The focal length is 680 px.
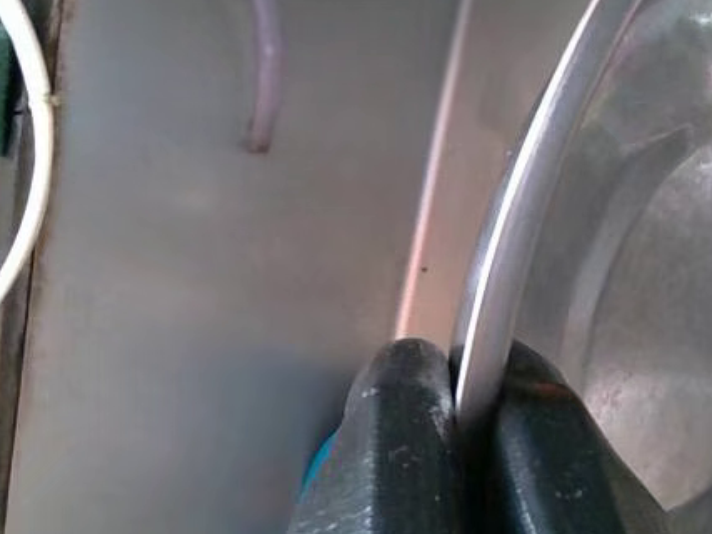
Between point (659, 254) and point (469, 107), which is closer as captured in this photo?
point (659, 254)

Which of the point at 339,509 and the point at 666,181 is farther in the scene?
the point at 666,181

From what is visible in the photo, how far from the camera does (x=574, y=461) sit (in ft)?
0.209

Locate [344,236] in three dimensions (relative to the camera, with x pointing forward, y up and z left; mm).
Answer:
(405, 18, 7)

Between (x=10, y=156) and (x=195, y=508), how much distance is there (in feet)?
0.697

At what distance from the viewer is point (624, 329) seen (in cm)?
13.1

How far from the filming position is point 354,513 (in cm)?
5.9

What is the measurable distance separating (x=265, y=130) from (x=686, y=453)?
27.4 cm

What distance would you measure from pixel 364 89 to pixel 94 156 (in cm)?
15.4

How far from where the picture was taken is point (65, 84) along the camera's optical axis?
31.2cm

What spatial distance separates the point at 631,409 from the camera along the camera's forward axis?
139 millimetres

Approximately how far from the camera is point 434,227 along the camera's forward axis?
0.426 meters

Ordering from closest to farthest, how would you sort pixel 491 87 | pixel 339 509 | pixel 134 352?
pixel 339 509
pixel 134 352
pixel 491 87

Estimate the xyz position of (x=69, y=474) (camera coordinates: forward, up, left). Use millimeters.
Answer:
(344, -107, 147)

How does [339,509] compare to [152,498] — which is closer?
[339,509]

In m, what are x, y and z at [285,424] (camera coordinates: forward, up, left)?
(0.407, -0.097, 0.043)

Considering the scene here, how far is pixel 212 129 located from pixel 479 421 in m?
0.303

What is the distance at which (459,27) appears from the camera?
16.49 inches

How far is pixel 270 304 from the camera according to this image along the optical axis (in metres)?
0.387

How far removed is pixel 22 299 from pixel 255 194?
12.7cm

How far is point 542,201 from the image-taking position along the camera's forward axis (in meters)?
0.071

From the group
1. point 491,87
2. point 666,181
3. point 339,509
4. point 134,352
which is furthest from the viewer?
point 491,87

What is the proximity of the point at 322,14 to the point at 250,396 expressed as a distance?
0.217 meters
